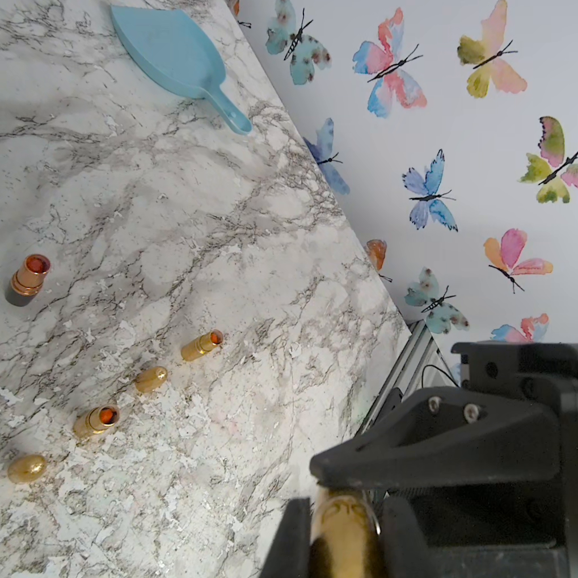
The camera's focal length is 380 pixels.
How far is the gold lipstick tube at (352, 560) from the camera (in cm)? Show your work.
Real size: about 1.4 cm
Edges: (309, 560), (383, 560)
Apparent size = 383 - 309 = 74 px
Depth = focal length * real size / apparent size = 380 * 1.4 / 74 = 7.2 cm
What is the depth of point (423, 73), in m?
0.645
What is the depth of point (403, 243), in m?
0.794
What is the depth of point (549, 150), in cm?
60.9
